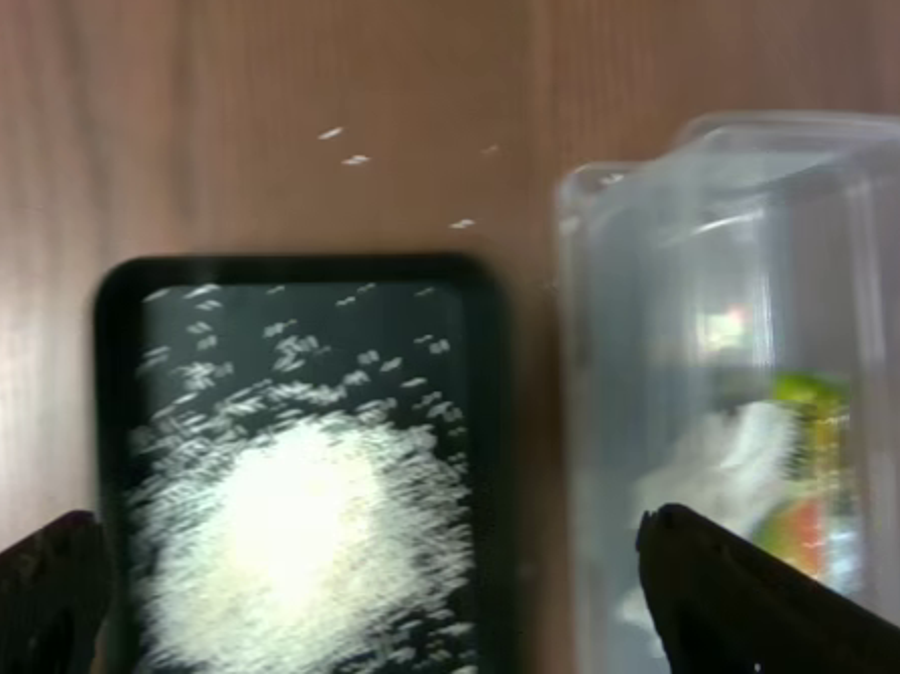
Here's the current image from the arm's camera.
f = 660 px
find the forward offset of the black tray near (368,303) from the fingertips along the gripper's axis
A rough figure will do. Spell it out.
nine inches

